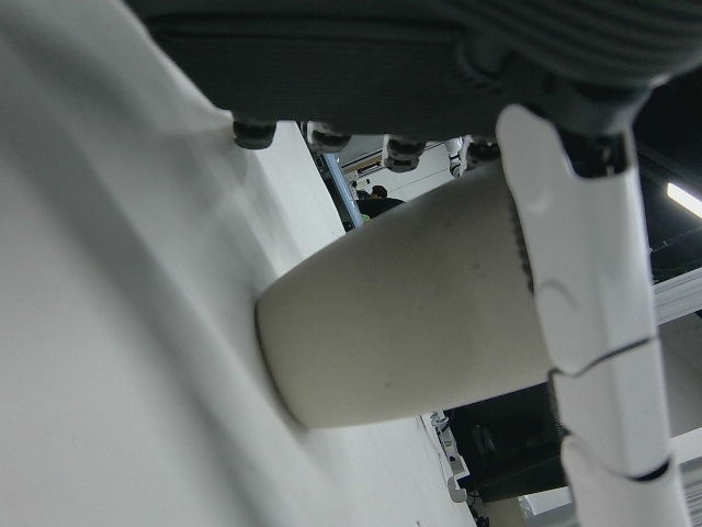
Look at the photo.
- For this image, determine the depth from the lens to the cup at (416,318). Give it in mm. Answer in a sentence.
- Measured from the camera, the cup at (416,318) is 133 millimeters away.
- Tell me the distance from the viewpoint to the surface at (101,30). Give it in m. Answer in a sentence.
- The range from the camera to the surface at (101,30) is 0.138 meters.
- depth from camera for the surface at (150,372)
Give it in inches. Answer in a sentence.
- The camera is separated from the surface at (150,372) by 3.8 inches.
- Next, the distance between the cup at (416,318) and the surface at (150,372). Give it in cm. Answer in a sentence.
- The real-world distance between the cup at (416,318) and the surface at (150,372) is approximately 6.6 centimeters.
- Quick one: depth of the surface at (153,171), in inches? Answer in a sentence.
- Along the camera's viewing axis, the surface at (153,171) is 5.3 inches out.
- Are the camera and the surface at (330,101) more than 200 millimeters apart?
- no
